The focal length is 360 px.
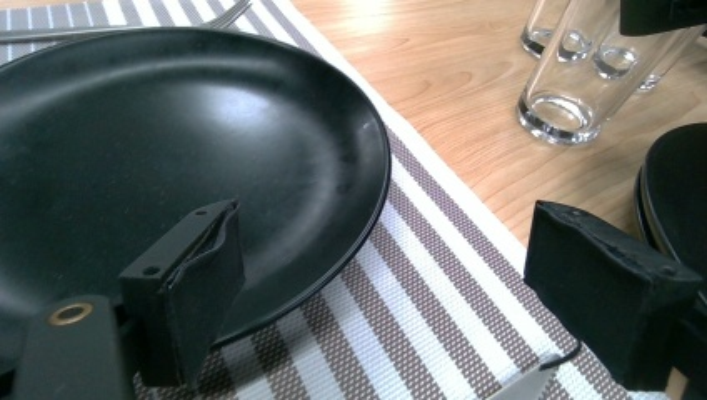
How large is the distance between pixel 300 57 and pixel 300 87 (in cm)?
2.1

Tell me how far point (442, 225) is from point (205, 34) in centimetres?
19.2

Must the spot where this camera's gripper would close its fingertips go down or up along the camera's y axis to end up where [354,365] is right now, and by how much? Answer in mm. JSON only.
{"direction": "down", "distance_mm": 59}

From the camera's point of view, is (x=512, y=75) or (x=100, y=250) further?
(x=512, y=75)

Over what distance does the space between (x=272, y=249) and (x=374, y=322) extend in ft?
0.178

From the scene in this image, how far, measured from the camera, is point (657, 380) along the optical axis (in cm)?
6.5

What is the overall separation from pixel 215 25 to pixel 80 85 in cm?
12.4

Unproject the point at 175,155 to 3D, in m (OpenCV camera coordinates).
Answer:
(-0.093, -0.023, 0.190)

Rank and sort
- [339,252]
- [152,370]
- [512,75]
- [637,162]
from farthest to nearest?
1. [512,75]
2. [637,162]
3. [339,252]
4. [152,370]

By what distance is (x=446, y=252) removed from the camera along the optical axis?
0.590 ft

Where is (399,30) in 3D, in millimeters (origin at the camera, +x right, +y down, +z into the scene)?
(43, -152, 326)

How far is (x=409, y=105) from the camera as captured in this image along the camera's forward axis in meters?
0.255

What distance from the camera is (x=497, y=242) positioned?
0.614ft

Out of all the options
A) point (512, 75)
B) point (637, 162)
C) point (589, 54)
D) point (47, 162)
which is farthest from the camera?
point (512, 75)

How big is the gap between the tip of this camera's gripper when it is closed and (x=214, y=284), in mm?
55

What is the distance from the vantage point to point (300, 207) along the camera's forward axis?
0.177m

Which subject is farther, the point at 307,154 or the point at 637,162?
the point at 637,162

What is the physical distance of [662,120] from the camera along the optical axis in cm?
28.1

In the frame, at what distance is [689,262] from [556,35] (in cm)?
14.4

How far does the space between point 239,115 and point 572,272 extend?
0.191m

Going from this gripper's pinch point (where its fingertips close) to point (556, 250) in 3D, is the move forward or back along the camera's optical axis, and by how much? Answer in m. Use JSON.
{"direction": "back", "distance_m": 0.030}

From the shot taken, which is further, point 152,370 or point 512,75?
point 512,75

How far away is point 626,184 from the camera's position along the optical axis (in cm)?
22.8

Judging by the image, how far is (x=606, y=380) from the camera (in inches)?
5.82

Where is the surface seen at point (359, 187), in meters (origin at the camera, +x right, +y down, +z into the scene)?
(0.004, -0.006, 0.175)

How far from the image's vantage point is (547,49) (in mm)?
226

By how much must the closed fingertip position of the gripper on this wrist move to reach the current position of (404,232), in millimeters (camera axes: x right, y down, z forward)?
(16, 10, 72)
